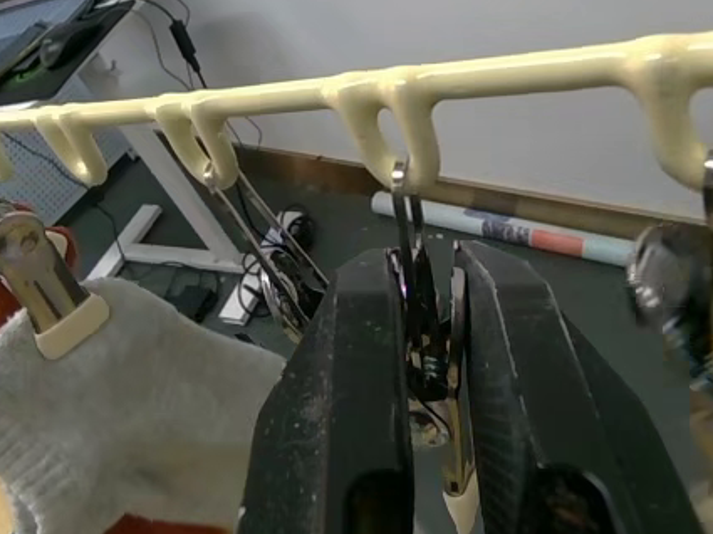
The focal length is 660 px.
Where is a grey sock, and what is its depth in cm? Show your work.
Location: (130, 425)
Opposite edges: (10, 503), (234, 341)
Span in pixels = sqrt((234 - 10)^2 + (503 - 341)^2) = 276 px
Physical span ≈ 8.7 cm
Depth = focal length * physical span / span in pixels = 660 * 8.7 / 276 = 20.8 cm
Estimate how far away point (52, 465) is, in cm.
18.7
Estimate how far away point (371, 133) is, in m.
0.101
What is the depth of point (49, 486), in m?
0.186
